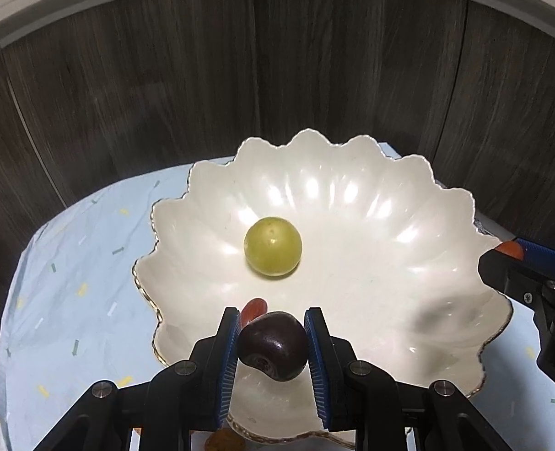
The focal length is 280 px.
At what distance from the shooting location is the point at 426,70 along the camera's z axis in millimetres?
311

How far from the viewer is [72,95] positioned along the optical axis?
288 millimetres

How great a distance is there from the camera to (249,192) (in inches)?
11.03

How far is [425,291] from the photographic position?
0.216m

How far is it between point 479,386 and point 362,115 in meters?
0.428

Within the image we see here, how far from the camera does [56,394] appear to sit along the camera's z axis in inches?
5.94

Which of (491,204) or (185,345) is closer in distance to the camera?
(185,345)

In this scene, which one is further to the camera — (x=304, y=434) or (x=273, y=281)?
(x=273, y=281)

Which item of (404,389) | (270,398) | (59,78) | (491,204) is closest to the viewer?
(404,389)

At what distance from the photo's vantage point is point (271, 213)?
0.937 ft

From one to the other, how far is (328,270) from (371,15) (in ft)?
1.203

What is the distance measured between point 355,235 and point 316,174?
7.5 centimetres

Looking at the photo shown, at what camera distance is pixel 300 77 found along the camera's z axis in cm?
47.0

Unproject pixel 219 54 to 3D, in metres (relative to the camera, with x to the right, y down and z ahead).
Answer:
(-0.104, -0.318, 0.443)

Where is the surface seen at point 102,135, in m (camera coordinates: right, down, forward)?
(-0.268, -0.144, 0.359)

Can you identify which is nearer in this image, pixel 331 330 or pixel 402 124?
pixel 331 330

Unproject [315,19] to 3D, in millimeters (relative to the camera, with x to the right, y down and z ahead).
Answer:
(63, -343, 372)

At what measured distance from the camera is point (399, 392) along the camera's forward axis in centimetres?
6.4

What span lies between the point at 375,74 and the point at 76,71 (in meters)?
0.438

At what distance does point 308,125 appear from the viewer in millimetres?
530

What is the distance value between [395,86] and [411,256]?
0.271m

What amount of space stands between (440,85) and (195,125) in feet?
1.379

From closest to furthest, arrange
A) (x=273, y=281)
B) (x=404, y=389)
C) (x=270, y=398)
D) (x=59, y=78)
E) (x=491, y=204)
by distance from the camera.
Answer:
(x=404, y=389)
(x=270, y=398)
(x=273, y=281)
(x=59, y=78)
(x=491, y=204)
